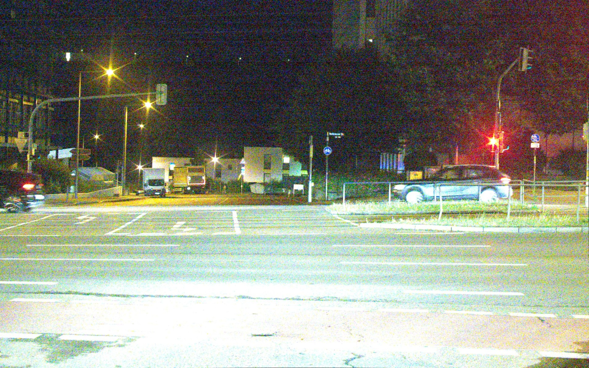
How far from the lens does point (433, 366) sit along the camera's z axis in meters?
8.56

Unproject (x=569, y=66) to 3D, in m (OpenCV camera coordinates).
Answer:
(13.93, -5.70, 52.86)

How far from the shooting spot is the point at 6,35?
6668 centimetres

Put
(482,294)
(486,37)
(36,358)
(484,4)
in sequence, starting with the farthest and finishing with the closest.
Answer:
(484,4), (486,37), (482,294), (36,358)

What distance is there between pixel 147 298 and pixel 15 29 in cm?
5977

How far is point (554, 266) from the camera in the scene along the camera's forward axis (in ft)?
55.5

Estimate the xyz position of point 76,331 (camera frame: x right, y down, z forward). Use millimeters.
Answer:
(-2019, 1406, 9822)

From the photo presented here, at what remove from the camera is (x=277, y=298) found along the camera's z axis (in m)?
12.8

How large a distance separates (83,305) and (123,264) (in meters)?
4.93

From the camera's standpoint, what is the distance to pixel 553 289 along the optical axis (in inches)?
553

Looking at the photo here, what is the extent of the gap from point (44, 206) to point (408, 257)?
22.0m

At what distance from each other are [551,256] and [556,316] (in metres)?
7.22

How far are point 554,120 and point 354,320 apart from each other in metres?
47.0

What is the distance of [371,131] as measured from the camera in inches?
2286

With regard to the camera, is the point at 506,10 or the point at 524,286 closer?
the point at 524,286

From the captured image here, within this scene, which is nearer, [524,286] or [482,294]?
[482,294]

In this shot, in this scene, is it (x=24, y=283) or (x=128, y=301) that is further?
(x=24, y=283)

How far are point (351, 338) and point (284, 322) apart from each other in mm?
1124

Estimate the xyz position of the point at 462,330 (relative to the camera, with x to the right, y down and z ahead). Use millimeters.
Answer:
(1667, 1468, 10334)

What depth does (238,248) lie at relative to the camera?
19742 mm

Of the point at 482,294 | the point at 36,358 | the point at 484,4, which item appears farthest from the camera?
the point at 484,4

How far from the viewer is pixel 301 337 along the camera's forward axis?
383 inches

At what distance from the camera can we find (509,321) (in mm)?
11199
